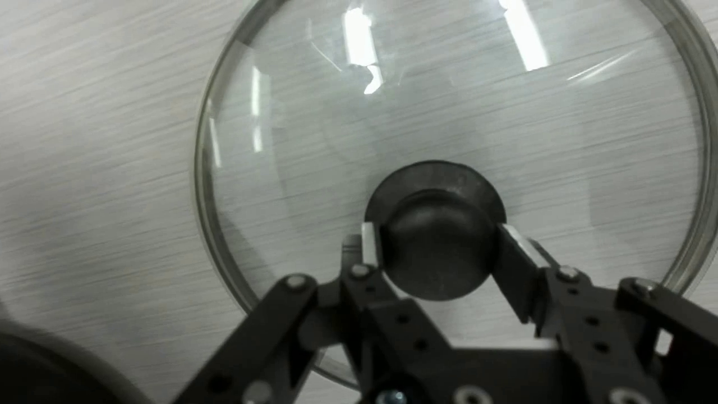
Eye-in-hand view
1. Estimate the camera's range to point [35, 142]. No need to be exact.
0.24m
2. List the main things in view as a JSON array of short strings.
["glass lid with black knob", "black gripper", "brushed grey surface", "dark rounded object at the lower left corner"]
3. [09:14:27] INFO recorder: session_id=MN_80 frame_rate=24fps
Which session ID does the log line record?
The session ID in the log line is MN_80.
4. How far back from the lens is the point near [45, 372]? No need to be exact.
0.27m
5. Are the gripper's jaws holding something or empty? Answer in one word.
Holding
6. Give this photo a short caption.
Gripper grasping a glass lid's knob
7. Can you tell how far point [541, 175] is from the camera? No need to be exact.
0.21m
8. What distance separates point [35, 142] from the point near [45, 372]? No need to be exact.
0.15m
